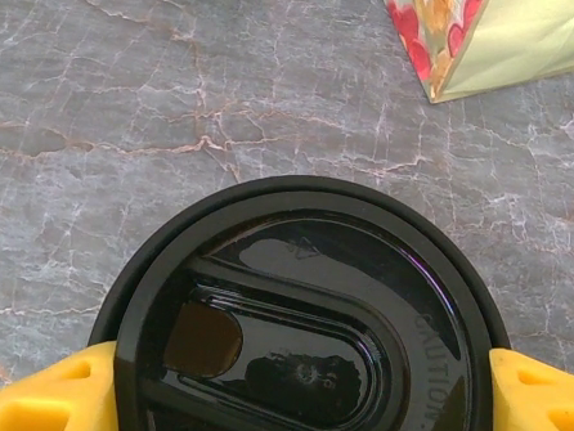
Can the camera see the takeout coffee right now? Yes.
